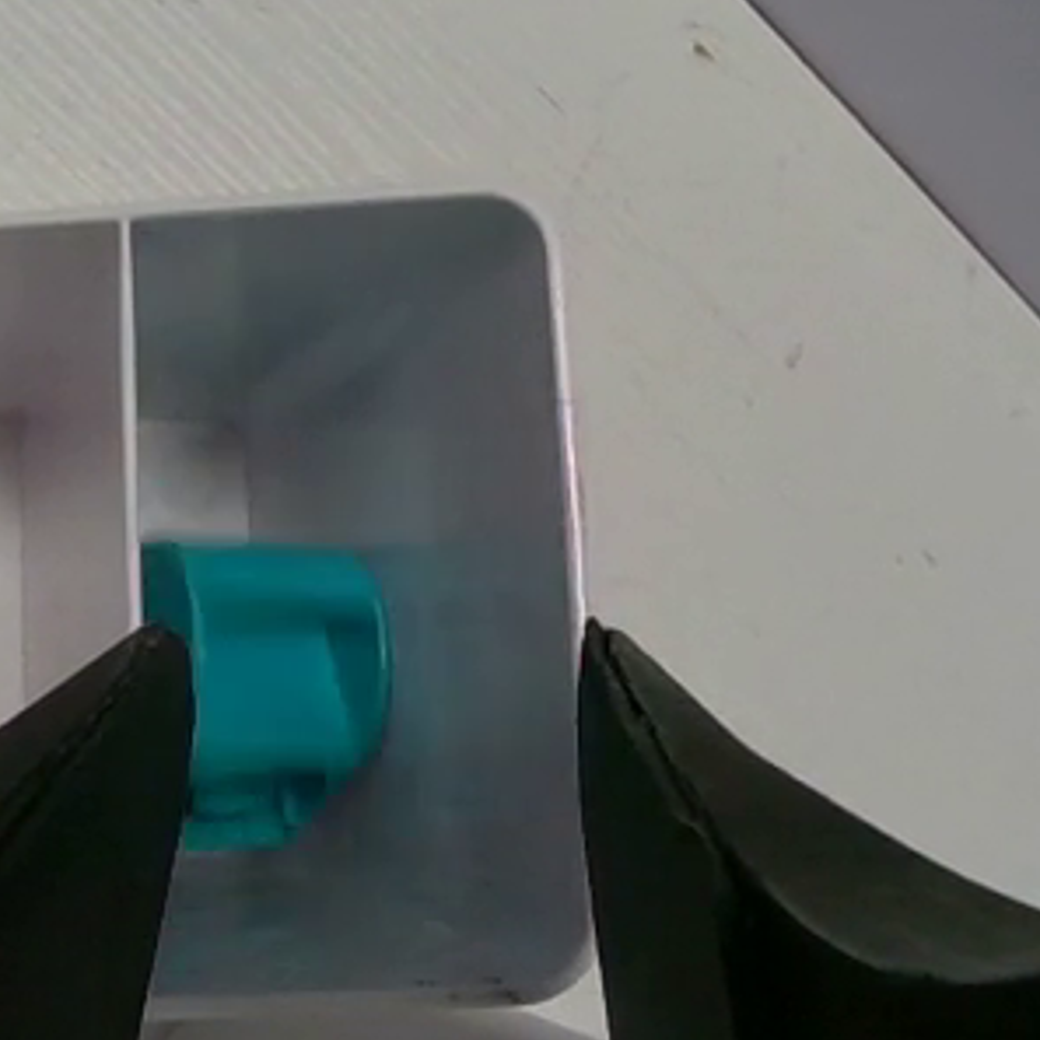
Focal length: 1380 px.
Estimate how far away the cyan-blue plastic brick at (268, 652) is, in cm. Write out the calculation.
Actual size ≈ 4.3 cm
Opposite edges: (263, 545), (279, 846)
Size in pixels = √((279 − 263)² + (846 − 545)²) = 301 px
Distance from the camera = focal length × actual size / size in pixels = 1380 × 4.3 / 301 = 19.7 cm
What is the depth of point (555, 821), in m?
0.162
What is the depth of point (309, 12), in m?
0.305
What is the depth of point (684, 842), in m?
0.089
